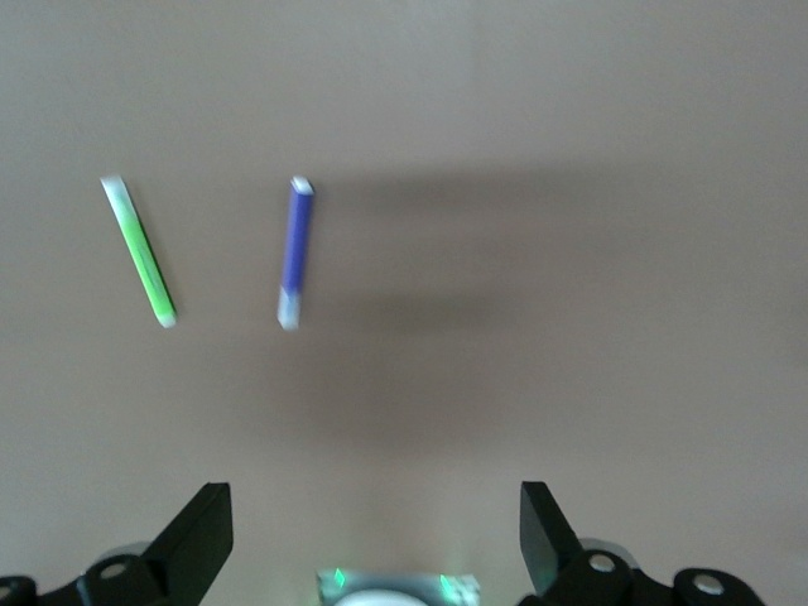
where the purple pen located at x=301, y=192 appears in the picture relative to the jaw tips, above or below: above
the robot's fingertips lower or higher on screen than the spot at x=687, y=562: higher
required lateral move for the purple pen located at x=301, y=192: left
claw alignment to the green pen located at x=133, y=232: 8.9 inches left, then 4.1 inches up
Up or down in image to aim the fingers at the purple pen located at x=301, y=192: up
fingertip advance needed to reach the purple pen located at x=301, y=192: 9.5 inches
